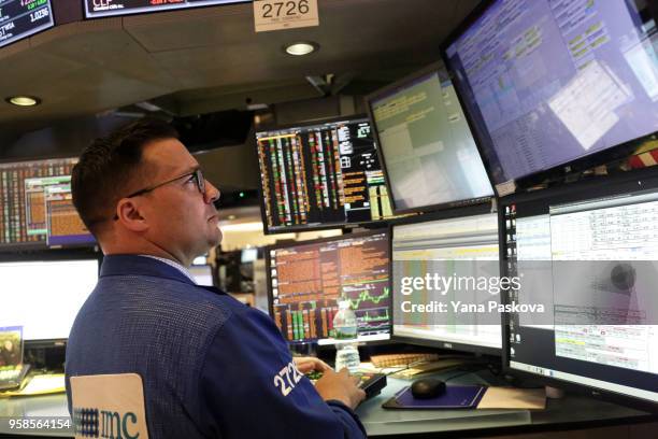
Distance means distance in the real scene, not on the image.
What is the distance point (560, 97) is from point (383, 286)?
891 mm

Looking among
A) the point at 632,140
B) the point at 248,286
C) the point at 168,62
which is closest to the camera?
the point at 632,140

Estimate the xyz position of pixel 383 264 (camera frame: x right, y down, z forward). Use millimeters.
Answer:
(185, 152, 1857)

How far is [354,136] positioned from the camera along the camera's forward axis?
1.97 meters

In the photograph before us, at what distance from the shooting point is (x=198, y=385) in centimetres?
84

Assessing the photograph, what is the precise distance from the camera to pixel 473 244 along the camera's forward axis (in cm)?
152

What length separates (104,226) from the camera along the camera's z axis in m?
1.07

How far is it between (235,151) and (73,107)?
3.22 feet

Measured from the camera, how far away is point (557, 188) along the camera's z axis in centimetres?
117

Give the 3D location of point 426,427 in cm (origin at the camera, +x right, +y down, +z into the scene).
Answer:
(21, 46, 120)

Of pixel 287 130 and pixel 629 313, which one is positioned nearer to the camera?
pixel 629 313

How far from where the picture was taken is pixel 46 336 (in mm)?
2115

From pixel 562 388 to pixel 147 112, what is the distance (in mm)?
2667

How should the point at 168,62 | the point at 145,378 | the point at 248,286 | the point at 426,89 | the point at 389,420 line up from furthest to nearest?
the point at 248,286, the point at 168,62, the point at 426,89, the point at 389,420, the point at 145,378

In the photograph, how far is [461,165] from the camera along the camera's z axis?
1.61m

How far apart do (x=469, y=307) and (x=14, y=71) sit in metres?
1.76

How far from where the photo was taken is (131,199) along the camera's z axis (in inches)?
41.1

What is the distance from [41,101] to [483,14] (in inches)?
73.2

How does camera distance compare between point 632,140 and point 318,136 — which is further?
point 318,136

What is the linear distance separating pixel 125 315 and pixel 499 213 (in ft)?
2.95

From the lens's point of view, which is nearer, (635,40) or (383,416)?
(635,40)

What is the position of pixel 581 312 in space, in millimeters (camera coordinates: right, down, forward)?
(516, 190, 1117)

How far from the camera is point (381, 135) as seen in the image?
6.05 ft
